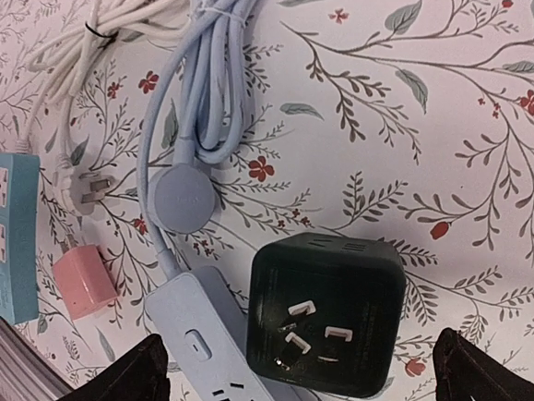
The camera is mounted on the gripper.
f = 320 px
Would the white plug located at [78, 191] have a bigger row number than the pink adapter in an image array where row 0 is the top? no
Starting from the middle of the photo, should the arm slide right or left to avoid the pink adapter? right
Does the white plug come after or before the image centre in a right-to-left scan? after
